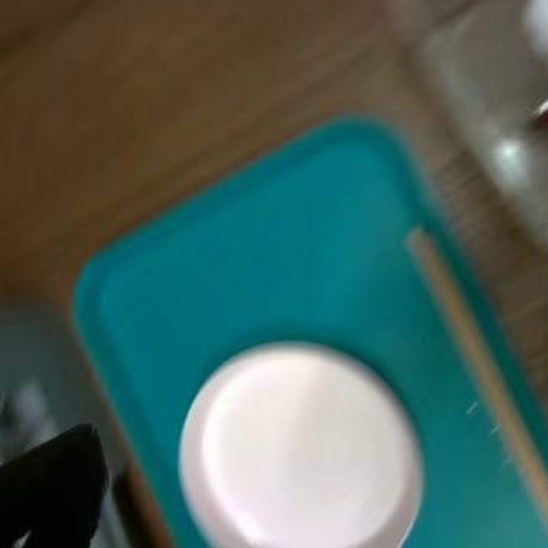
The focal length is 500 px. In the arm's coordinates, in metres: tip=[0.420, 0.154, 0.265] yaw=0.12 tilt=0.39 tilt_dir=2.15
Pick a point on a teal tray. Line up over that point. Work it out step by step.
Teal tray: pixel (274, 261)
Where the gripper would land: (409, 291)
Gap right in the picture ≈ -0.105 m
Gap up in the picture ≈ 0.021 m
Picture right, in the arm's axes = (cos(yaw), sin(yaw)) = (cos(0.12), sin(0.12)) = (0.993, 0.120)
Picture up, in the arm's axes = (-sin(yaw), cos(yaw)) = (-0.120, 0.993)
Move = gap right × picture right + gap up × picture up = -0.105 × (0.993, 0.120) + 0.021 × (-0.120, 0.993) = (-0.107, 0.008) m
New position = tip + move = (0.420, 0.154) + (-0.107, 0.008) = (0.313, 0.162) m
Length of the move = √((-0.107)² + 0.008²) = 0.107 m
Lined up before the move (within 0.02 m)? 0.107 ≥ 0.02, so no
